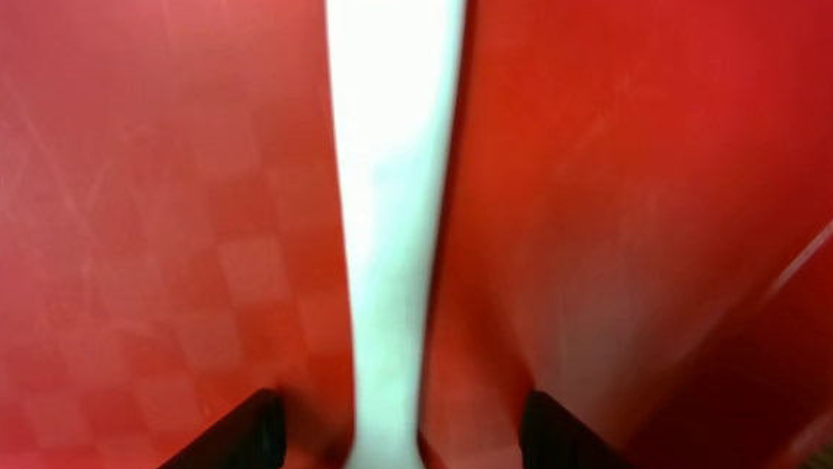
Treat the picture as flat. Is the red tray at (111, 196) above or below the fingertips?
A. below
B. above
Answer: B.
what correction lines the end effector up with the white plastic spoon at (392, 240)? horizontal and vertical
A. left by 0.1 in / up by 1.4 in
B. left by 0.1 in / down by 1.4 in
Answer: A.
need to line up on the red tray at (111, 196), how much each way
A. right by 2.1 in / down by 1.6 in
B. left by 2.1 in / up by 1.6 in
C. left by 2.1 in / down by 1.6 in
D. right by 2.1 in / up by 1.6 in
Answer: B.
